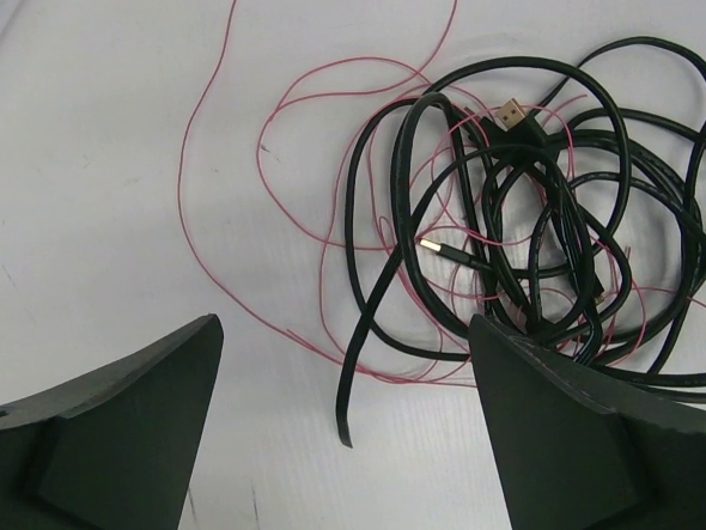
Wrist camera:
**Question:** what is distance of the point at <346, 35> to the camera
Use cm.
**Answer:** approx. 28.5 cm

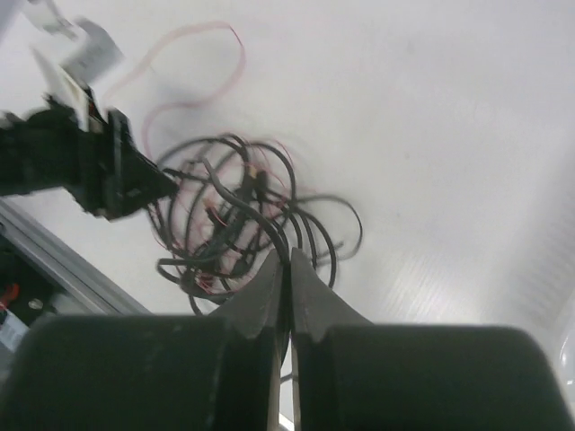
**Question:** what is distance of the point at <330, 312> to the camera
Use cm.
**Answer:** approx. 8.2 cm

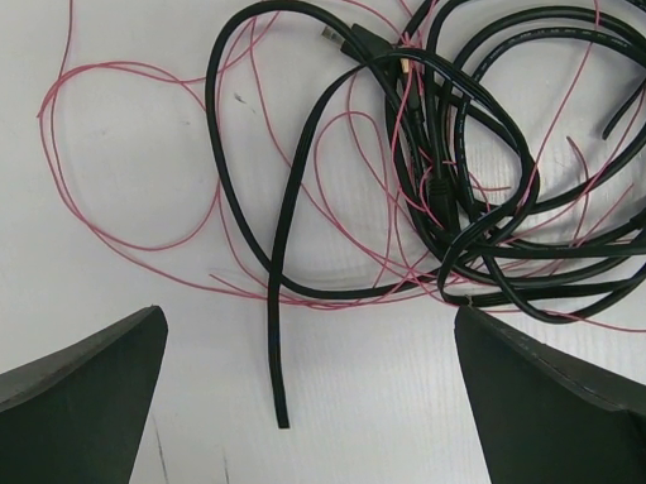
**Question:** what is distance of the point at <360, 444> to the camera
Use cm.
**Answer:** approx. 29.0 cm

